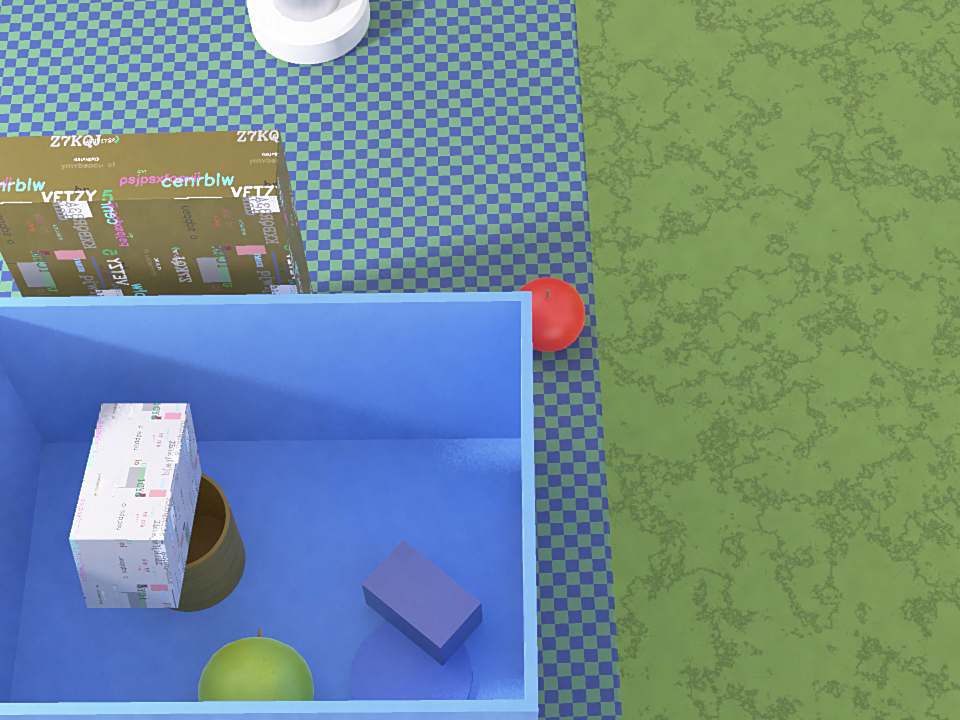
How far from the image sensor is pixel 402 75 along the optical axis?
1593 millimetres

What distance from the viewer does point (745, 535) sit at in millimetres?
2089

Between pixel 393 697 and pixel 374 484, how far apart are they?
0.177m

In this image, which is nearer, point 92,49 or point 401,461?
point 401,461

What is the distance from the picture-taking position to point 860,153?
7.700 feet

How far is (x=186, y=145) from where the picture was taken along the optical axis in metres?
1.188

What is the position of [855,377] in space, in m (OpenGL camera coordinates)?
(0.466, -0.022, -2.186)

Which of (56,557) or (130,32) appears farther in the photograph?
(130,32)

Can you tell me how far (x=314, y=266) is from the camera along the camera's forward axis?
58.98 inches

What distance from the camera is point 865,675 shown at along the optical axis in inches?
78.87

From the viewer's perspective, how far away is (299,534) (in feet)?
4.518

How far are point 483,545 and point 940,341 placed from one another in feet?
3.380

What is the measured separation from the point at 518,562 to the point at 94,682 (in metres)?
0.333

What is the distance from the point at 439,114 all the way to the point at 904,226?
930mm

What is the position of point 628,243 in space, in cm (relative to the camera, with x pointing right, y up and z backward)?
(19.3, 15.1, -228.7)

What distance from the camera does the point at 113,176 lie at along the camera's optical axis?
1177 mm

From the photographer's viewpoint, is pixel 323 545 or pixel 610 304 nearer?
pixel 323 545
